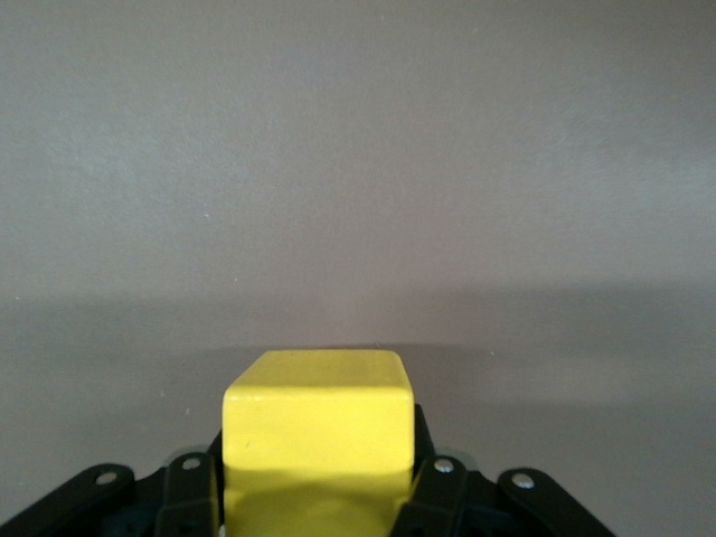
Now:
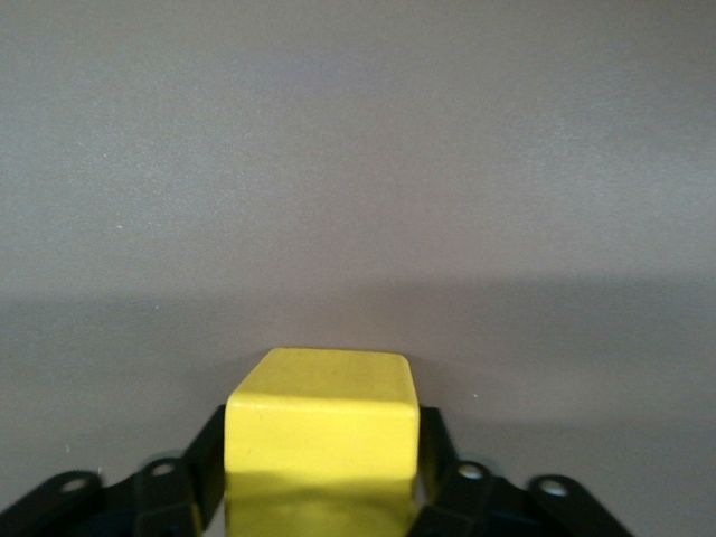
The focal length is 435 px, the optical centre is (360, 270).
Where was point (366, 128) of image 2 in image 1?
[404, 137]
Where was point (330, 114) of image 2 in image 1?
[375, 126]
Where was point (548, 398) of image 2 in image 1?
[549, 354]
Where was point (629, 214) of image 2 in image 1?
[615, 205]
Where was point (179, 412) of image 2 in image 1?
[251, 364]
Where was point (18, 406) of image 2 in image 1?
[123, 359]
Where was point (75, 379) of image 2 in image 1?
[168, 338]
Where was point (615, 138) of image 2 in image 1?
[604, 144]
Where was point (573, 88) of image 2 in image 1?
[570, 105]
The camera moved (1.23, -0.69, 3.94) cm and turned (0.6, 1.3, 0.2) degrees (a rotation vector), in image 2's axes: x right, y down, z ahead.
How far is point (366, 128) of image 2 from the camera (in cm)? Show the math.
Match in image 1: (404, 137)
Lens distortion: small
Without the rotation = (404, 137) rotated by (-0.6, -1.3, -0.2) degrees = (393, 142)
Shift in x = 393 - 366 = 27 px
Pixels from centre = 393 - 360 = 33 px
Depth = (focal length · move right - pixels from centre · move ahead) / shift = (435 · 1.23 - 33 · 3.94) / 27 = (535.05 - 130.02) / 27 = 405.03 / 27 = 15.0 cm
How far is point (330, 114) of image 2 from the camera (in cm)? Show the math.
Match in image 1: (375, 126)
Lens distortion: small
Without the rotation = (375, 126) rotated by (-0.6, -1.3, -0.2) degrees = (365, 131)
Shift in x = 365 - 330 = 35 px
Pixels from centre = 365 - 360 = 5 px
Depth = (focal length · move right - pixels from centre · move ahead) / shift = (435 · 1.23 - 5 · 3.94) / 35 = (535.05 - 19.7) / 35 = 515.35 / 35 = 14.7 cm
